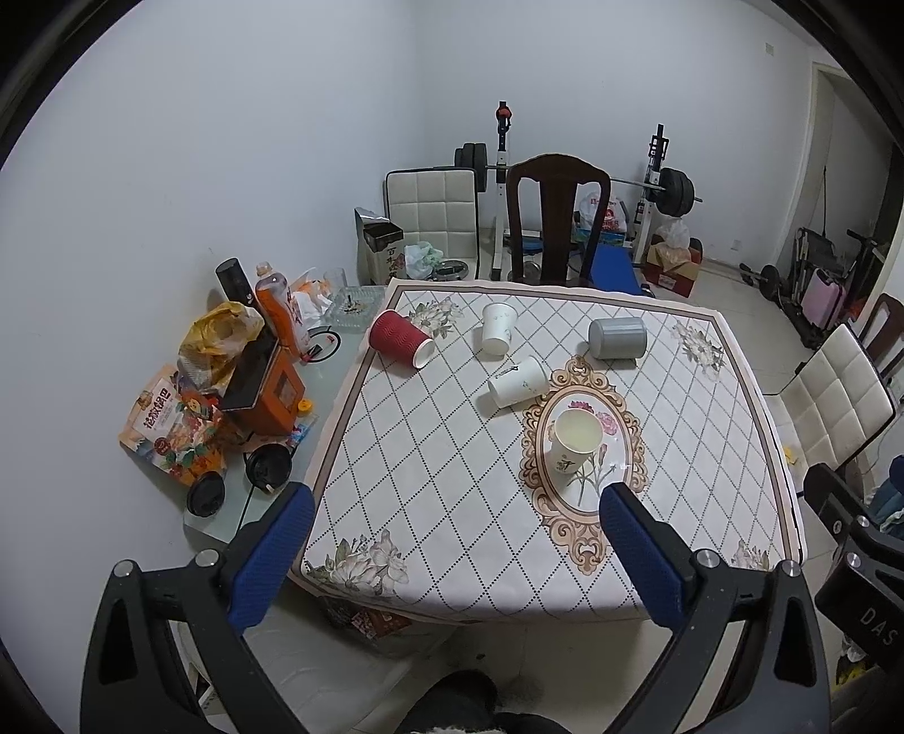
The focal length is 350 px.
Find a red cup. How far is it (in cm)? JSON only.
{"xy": [394, 337], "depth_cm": 56.8}
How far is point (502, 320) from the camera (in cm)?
58.8
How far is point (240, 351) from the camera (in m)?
0.493
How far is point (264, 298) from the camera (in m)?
0.523
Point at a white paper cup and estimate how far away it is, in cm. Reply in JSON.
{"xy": [500, 317], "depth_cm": 59.2}
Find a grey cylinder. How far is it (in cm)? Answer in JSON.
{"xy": [610, 337], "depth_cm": 53.5}
